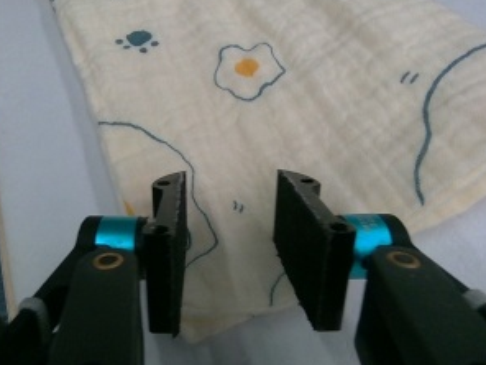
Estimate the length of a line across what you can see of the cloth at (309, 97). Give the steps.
Actual size ≈ 15.6 cm
Edges: (114, 171), (482, 32)
Size in the image = √((482 − 114)² + (171 − 32)²) = 393 px
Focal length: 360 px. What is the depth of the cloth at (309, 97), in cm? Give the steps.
Distance from the camera = focal length × actual size ÷ size in the image = 360 × 15.6 ÷ 393 = 14.3 cm
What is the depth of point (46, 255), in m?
0.117
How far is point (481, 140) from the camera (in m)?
0.119
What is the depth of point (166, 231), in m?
0.072
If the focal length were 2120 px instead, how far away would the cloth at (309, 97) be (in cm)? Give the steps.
Distance from the camera = focal length × actual size ÷ size in the image = 2120 × 15.6 ÷ 393 = 84.2 cm
